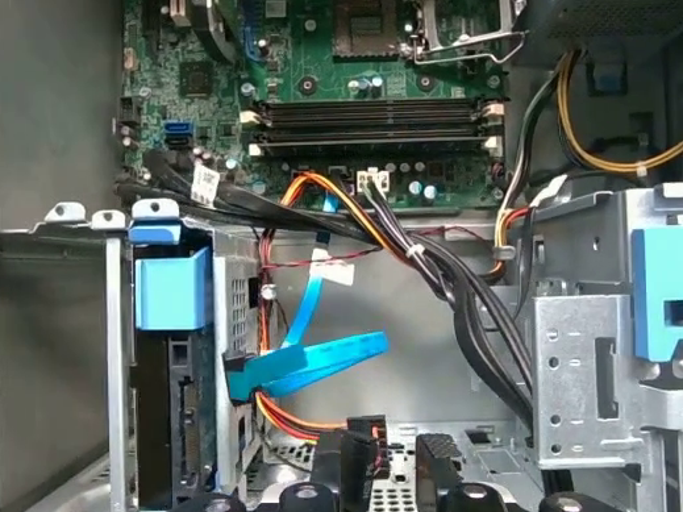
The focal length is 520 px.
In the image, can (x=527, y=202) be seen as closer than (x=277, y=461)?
No

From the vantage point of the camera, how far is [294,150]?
1.026 ft

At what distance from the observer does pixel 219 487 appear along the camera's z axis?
201 millimetres

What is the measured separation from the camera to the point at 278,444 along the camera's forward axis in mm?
313

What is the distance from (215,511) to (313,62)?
0.29 meters

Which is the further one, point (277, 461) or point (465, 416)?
point (465, 416)

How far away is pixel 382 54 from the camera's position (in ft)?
1.08

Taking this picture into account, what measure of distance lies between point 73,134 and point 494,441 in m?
0.31

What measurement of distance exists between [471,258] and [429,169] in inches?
2.50

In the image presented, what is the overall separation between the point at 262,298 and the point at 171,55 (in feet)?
0.58

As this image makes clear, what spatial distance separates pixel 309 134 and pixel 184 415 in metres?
0.19

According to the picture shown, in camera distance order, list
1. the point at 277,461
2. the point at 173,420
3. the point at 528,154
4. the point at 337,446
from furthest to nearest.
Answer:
the point at 528,154 > the point at 277,461 > the point at 173,420 > the point at 337,446

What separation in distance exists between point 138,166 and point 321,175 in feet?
0.39

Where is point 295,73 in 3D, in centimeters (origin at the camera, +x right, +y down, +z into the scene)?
(-2.9, -11.7, 33.4)

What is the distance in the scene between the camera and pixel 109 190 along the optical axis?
313 mm

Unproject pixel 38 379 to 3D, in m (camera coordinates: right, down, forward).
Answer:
(-0.142, 0.058, 0.244)

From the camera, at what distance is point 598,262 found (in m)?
0.21

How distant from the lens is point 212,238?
20.7 cm

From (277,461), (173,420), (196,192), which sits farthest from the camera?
(277,461)

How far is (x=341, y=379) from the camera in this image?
0.35 m

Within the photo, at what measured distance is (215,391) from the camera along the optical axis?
0.694 ft

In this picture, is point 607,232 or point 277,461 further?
point 277,461

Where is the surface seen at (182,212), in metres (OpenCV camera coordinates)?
(-0.085, -0.023, 0.280)
